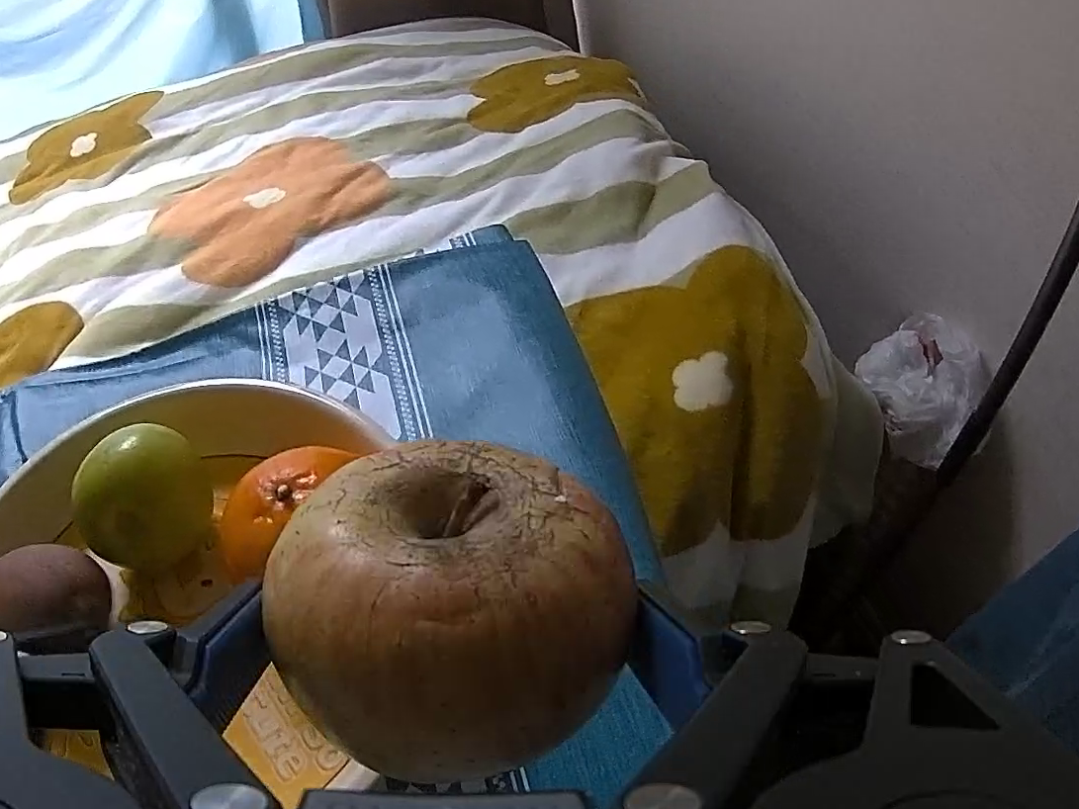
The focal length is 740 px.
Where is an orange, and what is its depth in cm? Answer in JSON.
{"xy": [271, 492], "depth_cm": 22.2}
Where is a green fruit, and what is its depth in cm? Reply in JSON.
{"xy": [138, 492], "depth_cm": 24.0}
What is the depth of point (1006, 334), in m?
0.55
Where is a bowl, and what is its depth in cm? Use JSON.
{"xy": [232, 420], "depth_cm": 29.1}
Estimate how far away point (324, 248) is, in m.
0.75
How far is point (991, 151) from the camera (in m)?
0.49
